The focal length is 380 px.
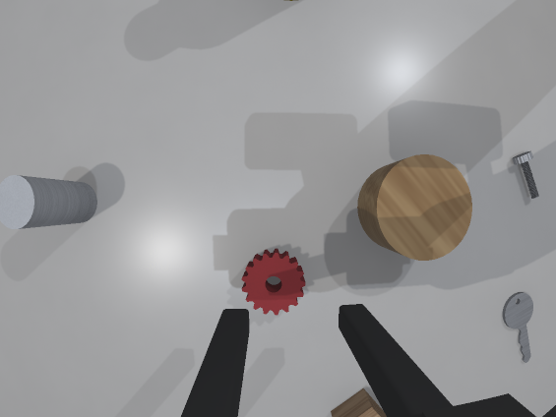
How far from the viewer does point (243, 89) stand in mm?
223

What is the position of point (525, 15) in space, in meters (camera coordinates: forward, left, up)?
(0.222, -0.187, 0.143)

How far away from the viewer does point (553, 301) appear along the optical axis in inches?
8.83

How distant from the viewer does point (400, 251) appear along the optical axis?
179 mm

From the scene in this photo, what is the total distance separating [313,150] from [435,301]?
0.398ft

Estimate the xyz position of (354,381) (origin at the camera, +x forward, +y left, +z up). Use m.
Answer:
(0.225, -0.050, -0.110)

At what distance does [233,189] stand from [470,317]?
174 mm

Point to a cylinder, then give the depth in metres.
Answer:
(416,207), 0.178 metres

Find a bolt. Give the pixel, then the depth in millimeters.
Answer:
(526,171), 214 millimeters

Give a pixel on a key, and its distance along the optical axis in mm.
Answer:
(520, 319), 221 mm

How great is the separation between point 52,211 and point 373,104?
0.191m

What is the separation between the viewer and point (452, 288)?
22.4cm

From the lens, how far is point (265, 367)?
0.225 m

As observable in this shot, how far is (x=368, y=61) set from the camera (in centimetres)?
22.3

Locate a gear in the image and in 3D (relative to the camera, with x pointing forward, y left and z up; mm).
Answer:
(271, 291), at (206, 4, -45)

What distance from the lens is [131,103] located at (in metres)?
0.223

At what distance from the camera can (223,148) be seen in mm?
223
